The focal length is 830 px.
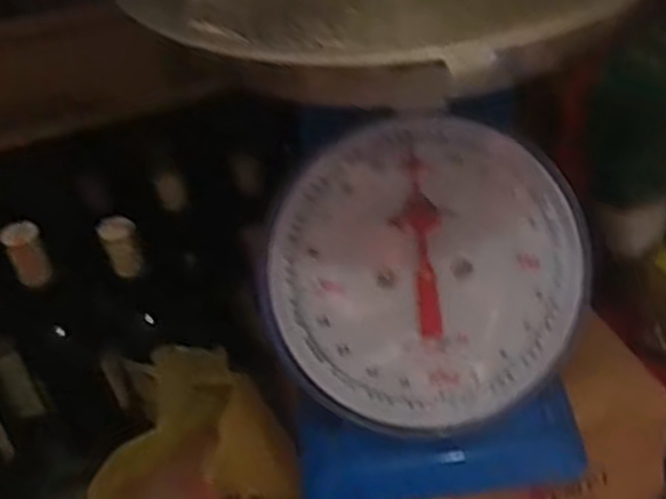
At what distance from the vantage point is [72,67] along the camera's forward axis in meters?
0.79

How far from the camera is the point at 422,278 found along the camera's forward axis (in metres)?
0.53

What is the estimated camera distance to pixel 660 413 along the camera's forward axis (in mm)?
597

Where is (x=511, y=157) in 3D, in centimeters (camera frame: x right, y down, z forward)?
(11.4, -5.9, 52.0)

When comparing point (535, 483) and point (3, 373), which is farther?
point (3, 373)

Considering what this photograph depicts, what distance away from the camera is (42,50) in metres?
0.76

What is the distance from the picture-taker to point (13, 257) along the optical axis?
838mm

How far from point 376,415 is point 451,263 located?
0.368 ft

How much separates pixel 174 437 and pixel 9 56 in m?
0.37

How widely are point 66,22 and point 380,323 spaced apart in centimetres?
40.8

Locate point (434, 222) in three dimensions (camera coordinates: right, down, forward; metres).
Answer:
(0.066, -0.017, 0.530)

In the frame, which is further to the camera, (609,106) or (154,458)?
(154,458)

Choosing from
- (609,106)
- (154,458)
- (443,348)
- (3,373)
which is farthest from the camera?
(3,373)

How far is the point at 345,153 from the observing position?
529 millimetres

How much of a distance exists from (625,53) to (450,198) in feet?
0.79

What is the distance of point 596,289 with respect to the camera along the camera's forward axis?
36.30 inches

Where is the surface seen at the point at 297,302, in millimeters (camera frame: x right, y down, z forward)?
(-22, 34, 538)

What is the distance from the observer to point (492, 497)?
0.57m

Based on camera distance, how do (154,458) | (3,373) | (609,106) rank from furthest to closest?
(3,373) → (154,458) → (609,106)

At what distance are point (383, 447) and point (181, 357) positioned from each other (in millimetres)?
342

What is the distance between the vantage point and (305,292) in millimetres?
538

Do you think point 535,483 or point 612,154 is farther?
point 612,154

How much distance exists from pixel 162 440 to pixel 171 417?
0.114ft
